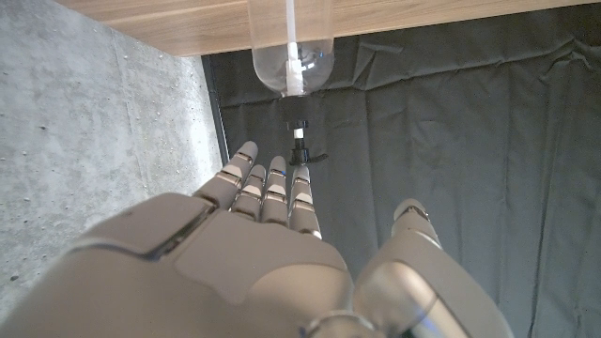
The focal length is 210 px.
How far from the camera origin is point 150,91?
0.470 meters

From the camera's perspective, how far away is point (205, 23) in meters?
0.391

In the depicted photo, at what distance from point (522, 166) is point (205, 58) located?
2.964ft

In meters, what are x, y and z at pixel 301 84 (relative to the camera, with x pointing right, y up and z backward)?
(-0.002, 0.072, -0.177)

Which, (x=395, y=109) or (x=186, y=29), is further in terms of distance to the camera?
(x=395, y=109)

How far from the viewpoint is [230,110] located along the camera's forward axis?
62.0 cm

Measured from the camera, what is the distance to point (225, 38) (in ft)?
1.523

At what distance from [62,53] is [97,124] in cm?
9.6

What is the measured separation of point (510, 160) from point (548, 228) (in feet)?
0.716

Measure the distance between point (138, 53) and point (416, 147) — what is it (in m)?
0.685

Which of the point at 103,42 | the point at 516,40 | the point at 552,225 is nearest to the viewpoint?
the point at 103,42

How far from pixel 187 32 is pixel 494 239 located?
91.0cm

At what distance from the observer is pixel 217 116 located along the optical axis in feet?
2.084

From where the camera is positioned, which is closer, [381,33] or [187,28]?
[187,28]

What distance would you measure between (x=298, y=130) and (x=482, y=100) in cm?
57.3

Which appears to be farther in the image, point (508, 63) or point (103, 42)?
point (508, 63)

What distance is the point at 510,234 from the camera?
586 mm

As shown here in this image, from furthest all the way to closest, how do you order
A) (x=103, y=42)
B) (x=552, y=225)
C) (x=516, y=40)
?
1. (x=552, y=225)
2. (x=516, y=40)
3. (x=103, y=42)

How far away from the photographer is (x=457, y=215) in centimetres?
59.2

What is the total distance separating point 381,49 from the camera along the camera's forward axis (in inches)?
20.51

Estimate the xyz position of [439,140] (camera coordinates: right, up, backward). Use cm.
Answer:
(35.7, 8.8, -55.2)

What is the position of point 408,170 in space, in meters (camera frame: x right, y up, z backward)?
(0.289, 0.015, -0.580)

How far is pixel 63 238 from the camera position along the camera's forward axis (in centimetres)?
29.1
